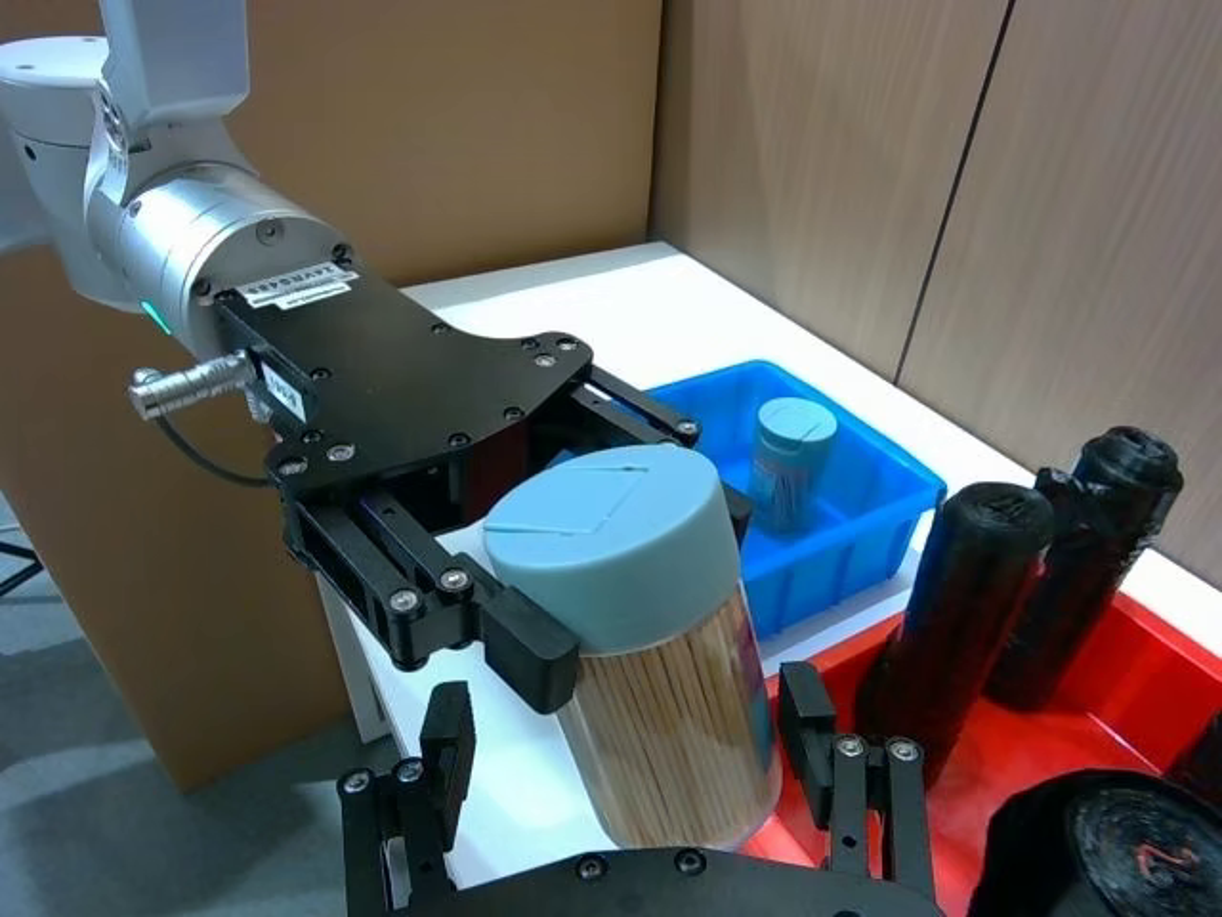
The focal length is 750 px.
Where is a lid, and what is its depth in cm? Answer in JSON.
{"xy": [617, 539], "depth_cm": 13.3}
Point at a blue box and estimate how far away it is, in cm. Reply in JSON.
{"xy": [875, 488], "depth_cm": 48.1}
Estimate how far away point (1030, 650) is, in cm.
37.6
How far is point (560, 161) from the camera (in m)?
0.808
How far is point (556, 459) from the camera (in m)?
0.202
